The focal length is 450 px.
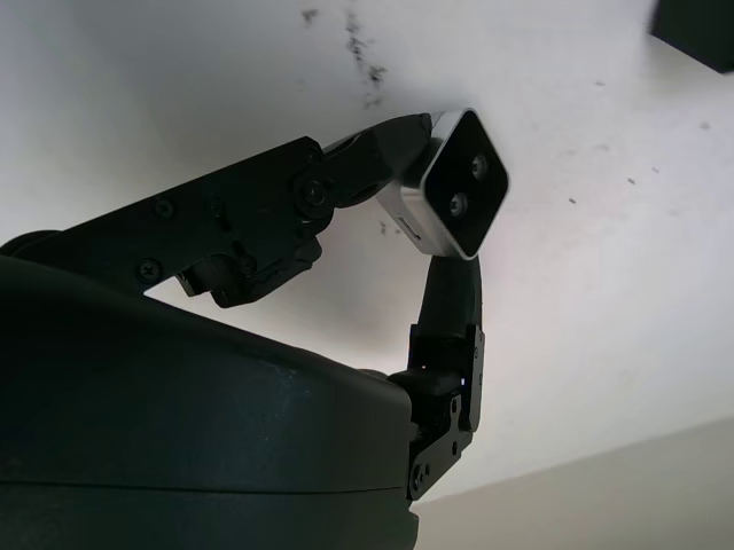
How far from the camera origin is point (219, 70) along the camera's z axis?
14.5cm

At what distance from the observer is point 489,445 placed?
0.456 metres

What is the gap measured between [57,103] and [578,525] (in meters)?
0.872

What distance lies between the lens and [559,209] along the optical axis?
0.222 metres

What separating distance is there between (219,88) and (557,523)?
823 millimetres

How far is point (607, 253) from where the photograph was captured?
256 mm

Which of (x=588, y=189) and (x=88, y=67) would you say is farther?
(x=588, y=189)

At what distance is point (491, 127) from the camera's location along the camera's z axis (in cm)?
17.9

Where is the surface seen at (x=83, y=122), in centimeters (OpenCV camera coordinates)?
(-9.8, -5.2, 15.0)

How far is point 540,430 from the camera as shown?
0.458 m

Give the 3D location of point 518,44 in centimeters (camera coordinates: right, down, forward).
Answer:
(5.0, -8.1, 15.6)

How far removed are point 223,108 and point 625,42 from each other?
147mm

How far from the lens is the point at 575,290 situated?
277 mm

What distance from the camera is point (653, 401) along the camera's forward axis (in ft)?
1.505

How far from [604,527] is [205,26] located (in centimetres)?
91.3

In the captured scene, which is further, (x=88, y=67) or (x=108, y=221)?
(x=88, y=67)

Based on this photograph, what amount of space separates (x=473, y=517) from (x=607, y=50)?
668mm

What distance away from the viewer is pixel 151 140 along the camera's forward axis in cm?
15.8

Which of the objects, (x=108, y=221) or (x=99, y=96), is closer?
(x=108, y=221)

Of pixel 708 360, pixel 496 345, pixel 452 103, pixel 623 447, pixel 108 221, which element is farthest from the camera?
pixel 623 447

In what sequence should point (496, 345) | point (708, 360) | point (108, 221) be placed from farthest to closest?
point (708, 360) → point (496, 345) → point (108, 221)

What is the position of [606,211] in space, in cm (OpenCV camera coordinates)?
(11.7, -3.3, 22.9)

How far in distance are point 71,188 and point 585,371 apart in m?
0.368
